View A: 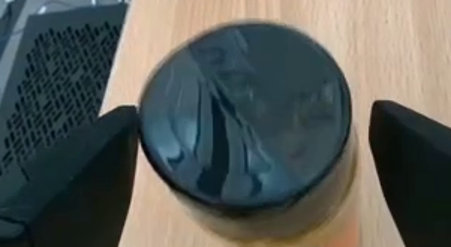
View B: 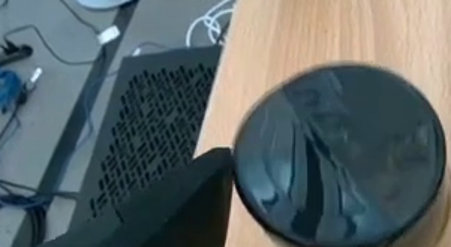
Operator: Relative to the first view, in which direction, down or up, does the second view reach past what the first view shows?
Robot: up
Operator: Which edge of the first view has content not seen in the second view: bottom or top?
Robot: bottom
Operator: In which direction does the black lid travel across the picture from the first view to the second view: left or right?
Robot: right
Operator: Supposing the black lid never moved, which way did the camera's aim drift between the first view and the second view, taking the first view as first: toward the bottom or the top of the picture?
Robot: the top
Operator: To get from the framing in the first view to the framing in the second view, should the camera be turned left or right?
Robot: left
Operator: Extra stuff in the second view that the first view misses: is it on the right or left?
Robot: left
